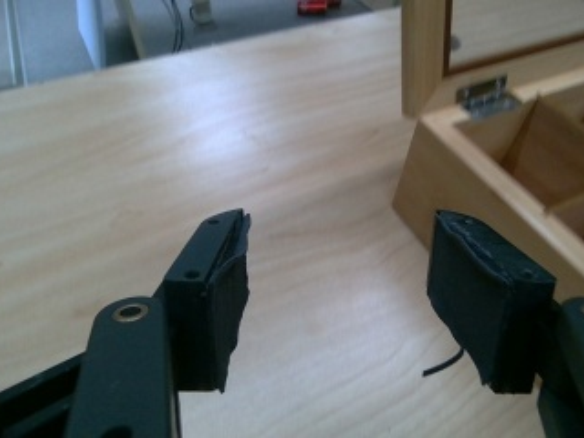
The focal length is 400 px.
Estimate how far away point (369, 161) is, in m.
0.298
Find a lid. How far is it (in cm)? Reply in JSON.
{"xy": [475, 41], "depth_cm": 42.7}
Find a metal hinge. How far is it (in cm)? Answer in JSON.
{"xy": [486, 99], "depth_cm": 22.5}
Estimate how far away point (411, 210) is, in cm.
24.8
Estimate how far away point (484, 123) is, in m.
0.222
